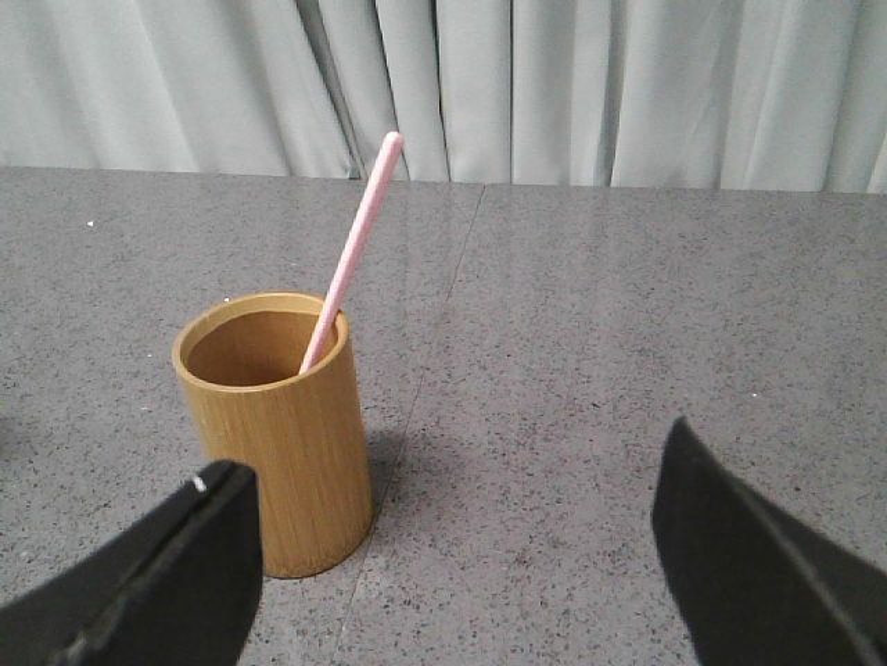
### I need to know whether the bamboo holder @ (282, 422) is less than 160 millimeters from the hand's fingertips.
No

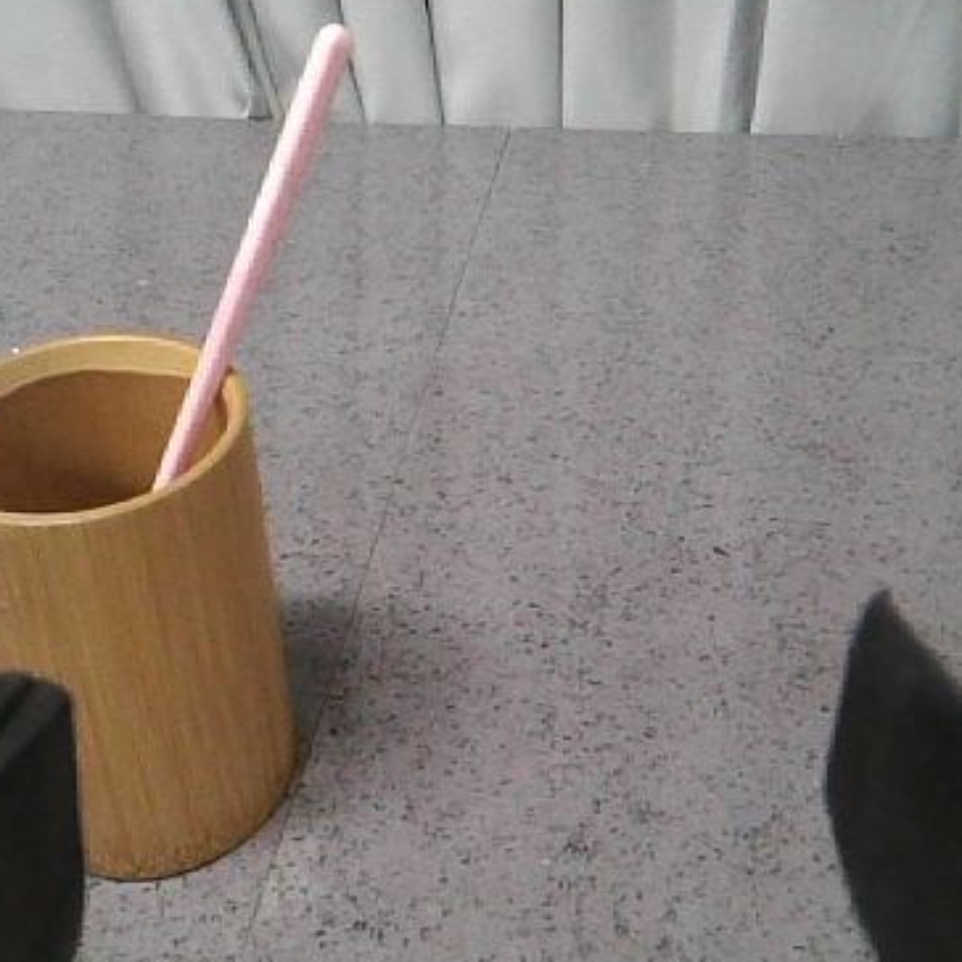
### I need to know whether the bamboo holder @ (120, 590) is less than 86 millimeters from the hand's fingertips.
No

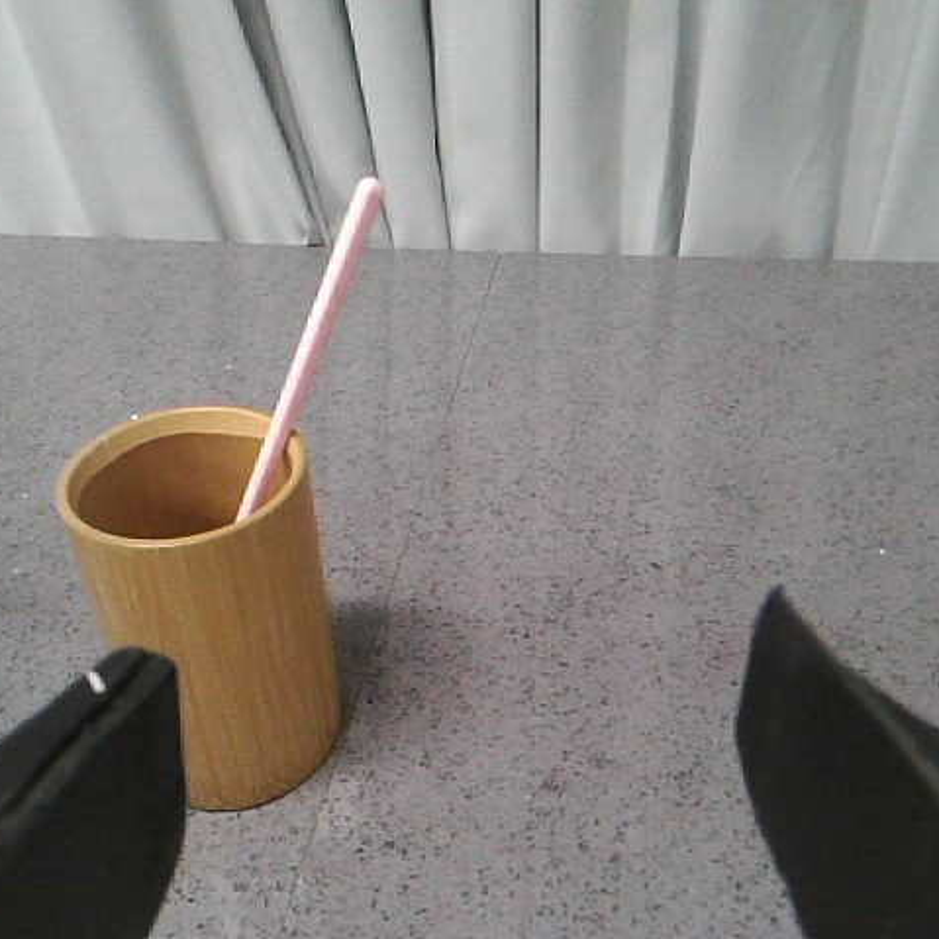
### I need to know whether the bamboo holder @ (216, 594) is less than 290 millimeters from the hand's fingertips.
Yes

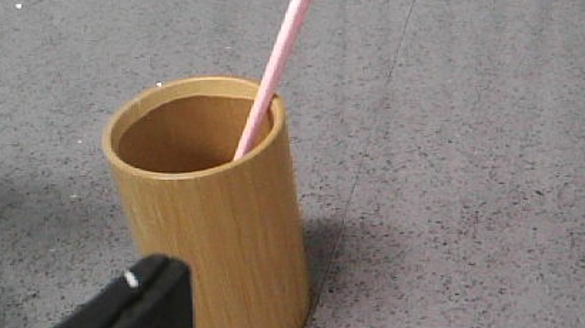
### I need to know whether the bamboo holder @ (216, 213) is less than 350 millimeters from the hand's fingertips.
Yes

